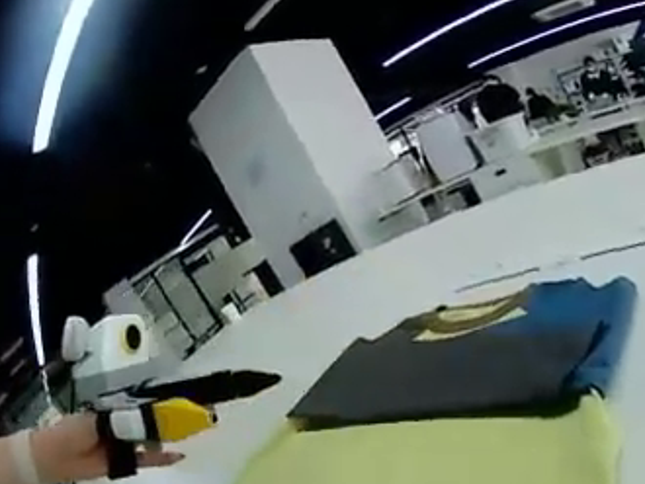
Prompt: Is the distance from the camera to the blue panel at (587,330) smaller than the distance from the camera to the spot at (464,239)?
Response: yep

